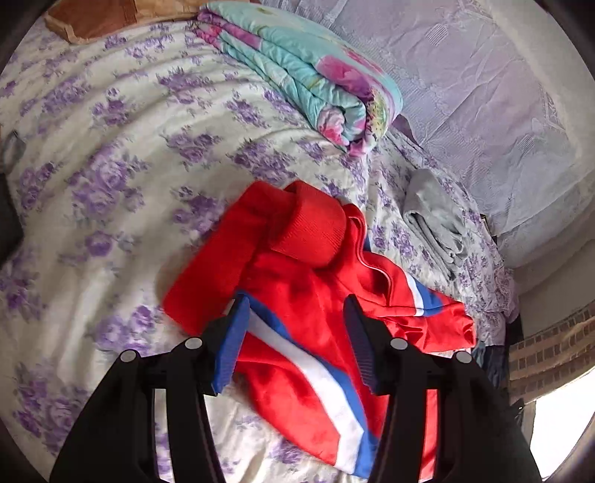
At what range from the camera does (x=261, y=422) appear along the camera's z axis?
120 mm

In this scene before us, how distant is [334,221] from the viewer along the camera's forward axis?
0.166 metres

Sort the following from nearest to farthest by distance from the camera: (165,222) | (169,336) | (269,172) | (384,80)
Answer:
1. (169,336)
2. (165,222)
3. (269,172)
4. (384,80)

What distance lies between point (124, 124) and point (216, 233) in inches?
5.36

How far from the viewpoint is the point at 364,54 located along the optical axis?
45.5 cm

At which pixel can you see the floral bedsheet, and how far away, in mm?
[112,167], 123 mm

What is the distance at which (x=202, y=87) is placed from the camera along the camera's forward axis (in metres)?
0.208

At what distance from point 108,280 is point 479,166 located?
2.881 feet

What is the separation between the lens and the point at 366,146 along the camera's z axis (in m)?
0.331

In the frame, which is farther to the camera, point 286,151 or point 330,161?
point 330,161

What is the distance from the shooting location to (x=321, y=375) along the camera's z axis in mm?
130

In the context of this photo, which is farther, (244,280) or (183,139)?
(183,139)

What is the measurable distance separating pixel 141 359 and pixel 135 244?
8.8 centimetres

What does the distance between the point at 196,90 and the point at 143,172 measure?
0.125 metres

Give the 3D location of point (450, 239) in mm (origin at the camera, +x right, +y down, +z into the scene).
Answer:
(345, -9, 425)

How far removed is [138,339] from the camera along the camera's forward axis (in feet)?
0.331

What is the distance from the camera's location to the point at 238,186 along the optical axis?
196 millimetres

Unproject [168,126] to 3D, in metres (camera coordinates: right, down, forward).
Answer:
(-0.118, -0.108, 0.167)

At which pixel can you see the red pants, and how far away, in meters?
[298, 268], 0.167 meters
